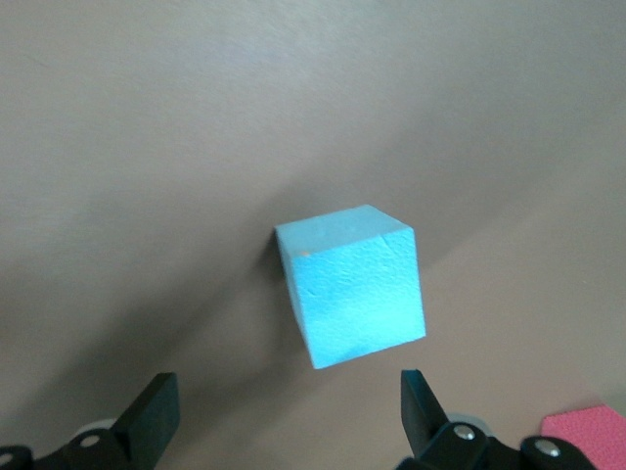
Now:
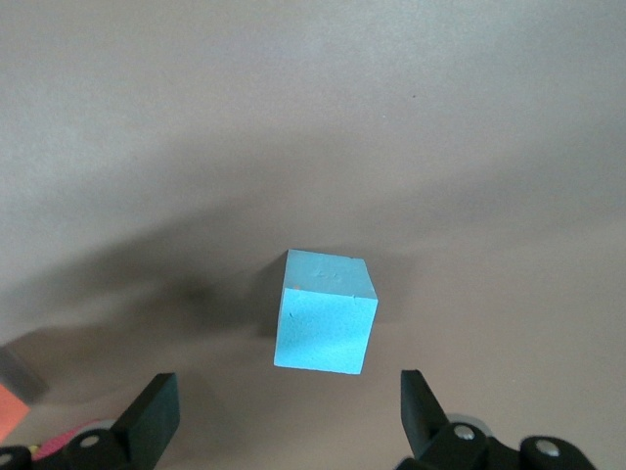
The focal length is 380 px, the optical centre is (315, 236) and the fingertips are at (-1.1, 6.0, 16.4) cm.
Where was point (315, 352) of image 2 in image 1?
[360, 329]
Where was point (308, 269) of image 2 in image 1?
[310, 233]
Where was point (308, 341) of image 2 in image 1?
[347, 318]
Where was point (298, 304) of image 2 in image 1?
[316, 273]
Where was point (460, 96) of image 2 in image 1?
out of view
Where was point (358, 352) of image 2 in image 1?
[414, 308]
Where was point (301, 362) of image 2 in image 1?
[349, 351]
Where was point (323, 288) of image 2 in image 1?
[338, 242]
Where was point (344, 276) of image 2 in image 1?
[356, 224]
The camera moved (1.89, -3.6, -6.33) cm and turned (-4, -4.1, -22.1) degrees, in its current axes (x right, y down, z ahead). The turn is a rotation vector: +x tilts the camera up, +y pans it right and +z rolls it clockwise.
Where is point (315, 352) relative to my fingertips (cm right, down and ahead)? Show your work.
Same point in image 1: (360, 329)
Lens distortion: small
Corrected for the turn = (360, 329) rotated by (4, 4.1, 22.1) degrees = (353, 318)
Parallax in x = 353 - 315 = 38 px
Pixels from centre = 353 - 315 = 38 px
Depth = (focal length * move right - pixels from centre * move ahead) / parallax = (380 * 1.89 - 38 * (-6.33)) / 38 = (718.2 - (-240.54)) / 38 = 958.74 / 38 = 25.2 cm
Right of the camera = (x - centre x) * depth / focal length = (315 - 315) * 25.2 / 380 = 0.0 cm
Down from the camera = (y - centre y) * depth / focal length = (352 - 236) * 25.2 / 380 = 7.7 cm
From the fingertips = (right, down, depth) - fingertips = (0.0, 7.7, 25.2) - (-1.1, 6.0, 16.4) = (1.1, 1.7, 8.8) cm
If I closed now, would that point be between the fingertips? no
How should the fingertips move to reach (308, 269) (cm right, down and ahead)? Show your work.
Same point in image 1: (310, 233)
Lens distortion: small
Corrected for the turn = (310, 233) rotated by (4, 4.1, 22.1) degrees = (343, 211)
Parallax in y = 211 - 269 = -58 px
Pixels from centre = 211 - 236 = -25 px
Depth = (focal length * move down - pixels from centre * move ahead) / parallax = (380 * (-3.6) - (-25) * (-6.33)) / (-58) = (-1368 - 158.25) / (-58) = -1526.25 / (-58) = 26.3 cm
Right of the camera = (x - centre x) * depth / focal length = (308 - 315) * 26.3 / 380 = -0.5 cm
Down from the camera = (y - centre y) * depth / focal length = (269 - 236) * 26.3 / 380 = 2.3 cm
From the fingertips = (right, down, depth) - fingertips = (-0.5, 2.3, 26.3) - (-1.1, 6.0, 16.4) = (0.6, -3.7, 9.9) cm
If I closed now, would that point be between the fingertips? no
